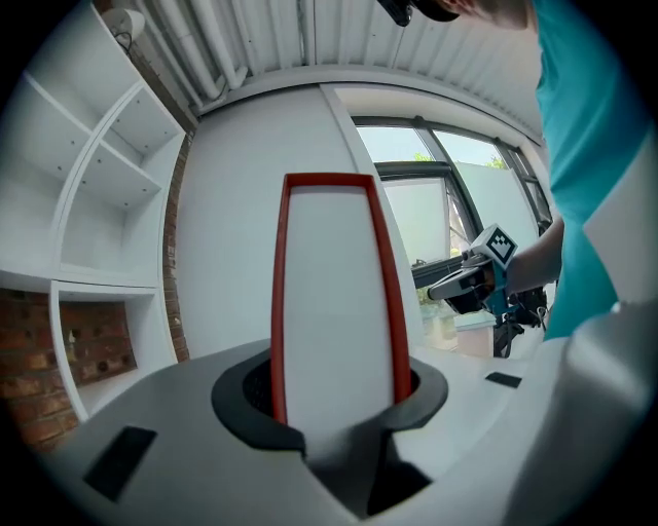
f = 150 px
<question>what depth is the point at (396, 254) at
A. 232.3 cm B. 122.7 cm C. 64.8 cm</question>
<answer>C</answer>
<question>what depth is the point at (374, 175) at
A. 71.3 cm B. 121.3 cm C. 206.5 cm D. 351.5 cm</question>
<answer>A</answer>
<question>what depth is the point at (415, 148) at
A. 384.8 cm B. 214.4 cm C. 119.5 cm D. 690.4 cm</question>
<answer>C</answer>
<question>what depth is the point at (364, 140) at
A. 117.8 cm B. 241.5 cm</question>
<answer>A</answer>
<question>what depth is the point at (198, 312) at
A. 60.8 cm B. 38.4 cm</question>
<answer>A</answer>
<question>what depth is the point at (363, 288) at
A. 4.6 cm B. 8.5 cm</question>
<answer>B</answer>
